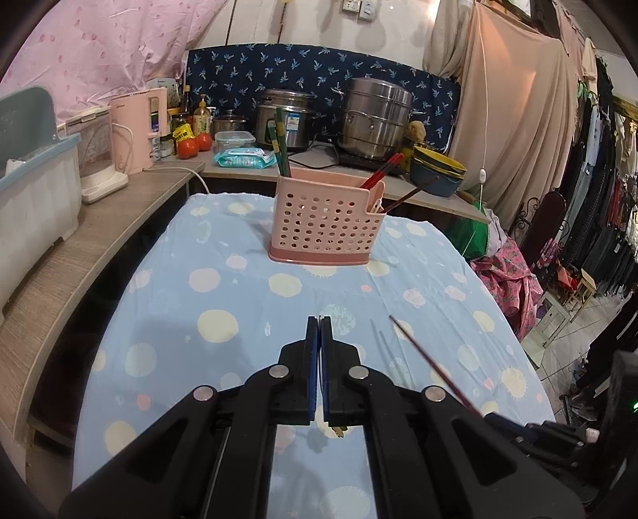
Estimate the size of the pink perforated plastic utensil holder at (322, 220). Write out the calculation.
Physical size ~ 15.9 cm
Opposite edges: (322, 265), (333, 173)
Apparent size = sqrt((333 - 322)**2 + (265 - 173)**2) = 93 px
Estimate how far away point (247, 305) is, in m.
0.317
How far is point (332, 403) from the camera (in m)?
0.068
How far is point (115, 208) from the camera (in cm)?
37.4
